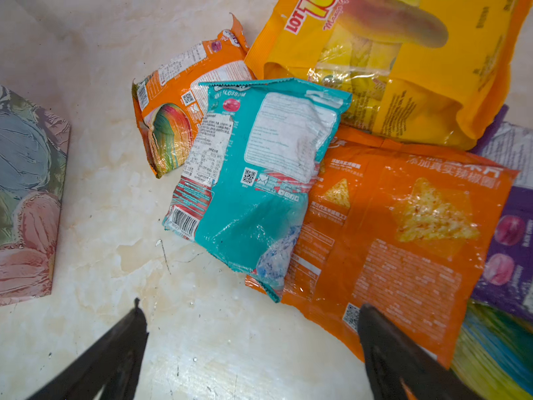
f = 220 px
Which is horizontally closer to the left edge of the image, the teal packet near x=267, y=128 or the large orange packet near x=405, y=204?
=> The teal packet.
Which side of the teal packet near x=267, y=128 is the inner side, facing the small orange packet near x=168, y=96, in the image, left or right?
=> Left.
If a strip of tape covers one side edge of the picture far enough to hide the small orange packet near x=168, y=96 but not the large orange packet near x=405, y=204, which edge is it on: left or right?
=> Left.
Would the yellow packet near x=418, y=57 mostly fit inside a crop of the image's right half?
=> Yes.
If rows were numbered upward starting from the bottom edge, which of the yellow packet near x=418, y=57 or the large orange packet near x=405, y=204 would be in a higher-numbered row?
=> The yellow packet.
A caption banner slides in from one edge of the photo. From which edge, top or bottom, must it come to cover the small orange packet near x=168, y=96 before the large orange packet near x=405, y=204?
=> Top.
